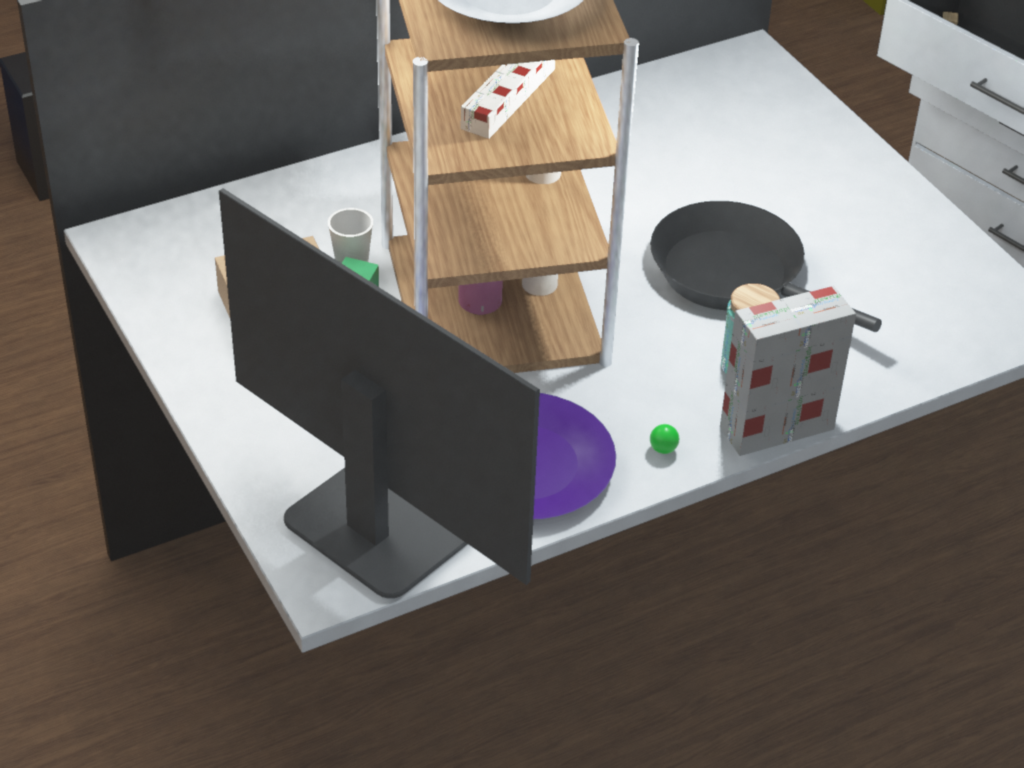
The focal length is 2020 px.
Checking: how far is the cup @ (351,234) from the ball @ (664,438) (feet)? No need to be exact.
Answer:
Roughly 2 feet
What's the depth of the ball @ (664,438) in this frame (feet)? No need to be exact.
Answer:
Roughly 9 feet
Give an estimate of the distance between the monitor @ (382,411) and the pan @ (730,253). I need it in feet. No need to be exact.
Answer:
Roughly 3 feet
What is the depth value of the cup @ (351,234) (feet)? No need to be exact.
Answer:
Roughly 10 feet
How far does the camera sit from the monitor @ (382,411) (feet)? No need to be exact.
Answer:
Roughly 8 feet
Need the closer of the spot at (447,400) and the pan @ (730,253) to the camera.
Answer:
The spot at (447,400)
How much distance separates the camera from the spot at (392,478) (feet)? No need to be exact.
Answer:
Roughly 9 feet
